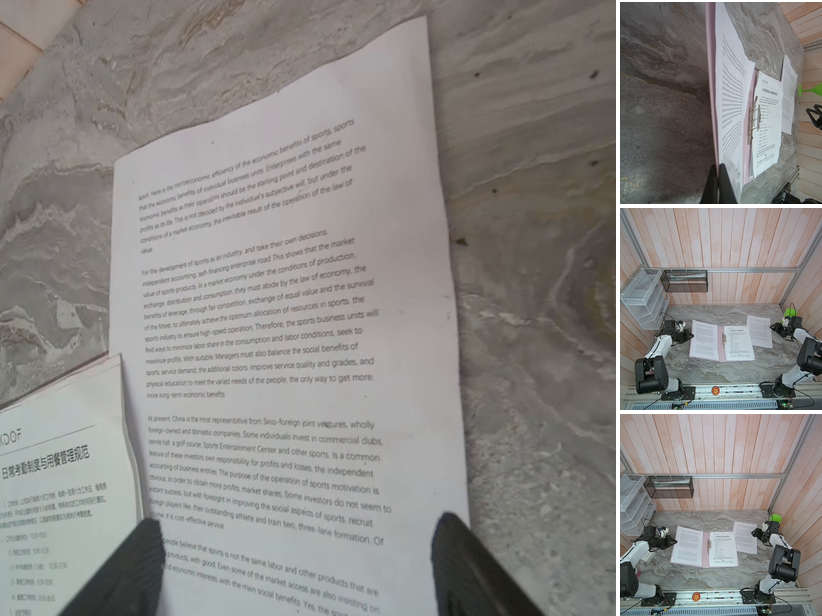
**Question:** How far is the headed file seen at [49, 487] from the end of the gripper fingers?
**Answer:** 0.262 meters

